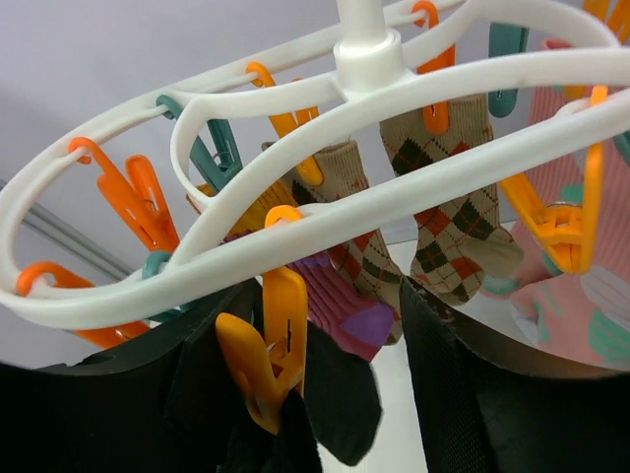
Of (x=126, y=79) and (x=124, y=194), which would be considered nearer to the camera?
(x=124, y=194)

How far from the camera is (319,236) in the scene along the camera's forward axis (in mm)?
103

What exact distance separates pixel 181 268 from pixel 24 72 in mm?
514

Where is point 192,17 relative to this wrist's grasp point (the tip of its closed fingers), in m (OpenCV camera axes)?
(-0.135, -0.250, 0.251)

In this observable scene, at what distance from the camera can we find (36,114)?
49.9 cm

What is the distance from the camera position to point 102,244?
0.737 m

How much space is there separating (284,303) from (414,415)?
477 millimetres

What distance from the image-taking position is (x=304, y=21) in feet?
1.311

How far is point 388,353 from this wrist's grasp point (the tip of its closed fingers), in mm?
461

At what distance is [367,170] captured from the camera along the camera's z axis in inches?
22.77

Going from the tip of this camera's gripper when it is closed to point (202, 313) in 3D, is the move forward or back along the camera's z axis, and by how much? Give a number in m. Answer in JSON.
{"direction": "back", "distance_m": 0.043}

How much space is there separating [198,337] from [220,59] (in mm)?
420

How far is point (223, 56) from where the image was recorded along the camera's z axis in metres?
0.432

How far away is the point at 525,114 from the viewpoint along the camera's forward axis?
0.491m

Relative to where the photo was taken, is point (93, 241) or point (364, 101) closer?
point (364, 101)

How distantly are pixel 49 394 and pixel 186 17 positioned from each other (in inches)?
17.56

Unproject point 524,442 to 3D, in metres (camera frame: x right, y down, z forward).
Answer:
(0.032, 0.033, 0.060)

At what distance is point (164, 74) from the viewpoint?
0.451 metres

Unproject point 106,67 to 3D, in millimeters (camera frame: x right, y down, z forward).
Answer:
(-250, -199, 446)

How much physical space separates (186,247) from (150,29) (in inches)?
15.96

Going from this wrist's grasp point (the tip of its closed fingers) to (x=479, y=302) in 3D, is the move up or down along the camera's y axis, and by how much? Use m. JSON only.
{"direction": "down", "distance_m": 0.077}

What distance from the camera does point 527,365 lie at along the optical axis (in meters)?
0.068

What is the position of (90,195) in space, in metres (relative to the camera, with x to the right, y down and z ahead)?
(-0.377, -0.068, 0.625)

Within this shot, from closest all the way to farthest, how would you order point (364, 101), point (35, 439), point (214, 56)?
point (35, 439) < point (364, 101) < point (214, 56)

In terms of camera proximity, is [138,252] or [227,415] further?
[138,252]

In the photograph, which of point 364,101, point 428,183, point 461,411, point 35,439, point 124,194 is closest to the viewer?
point 35,439

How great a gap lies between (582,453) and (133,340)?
0.283 feet
